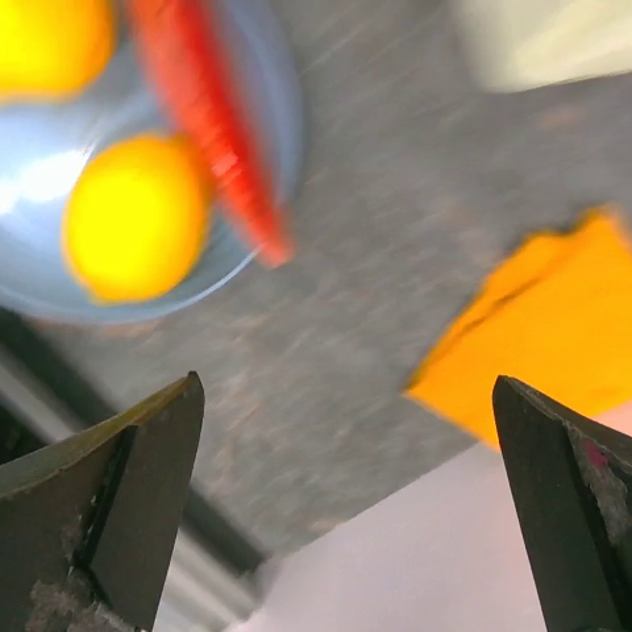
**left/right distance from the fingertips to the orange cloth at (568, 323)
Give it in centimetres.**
The arm's lateral step to align the jaws with the orange cloth at (568, 323) is 18.9cm right.

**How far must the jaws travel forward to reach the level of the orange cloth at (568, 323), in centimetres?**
Moving straight along its axis, the tool tip reaches the level of the orange cloth at (568, 323) after 20.4cm.

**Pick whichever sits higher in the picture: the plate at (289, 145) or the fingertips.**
In the picture, the plate at (289, 145) appears higher than the fingertips.

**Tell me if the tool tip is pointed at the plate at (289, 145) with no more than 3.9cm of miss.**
no

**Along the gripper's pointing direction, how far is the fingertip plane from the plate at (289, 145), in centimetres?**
The forward offset of the plate at (289, 145) from the gripper's fingertips along the gripper's axis is 20.1cm.

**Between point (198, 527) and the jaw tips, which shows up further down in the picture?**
Point (198, 527) is further down in the picture.

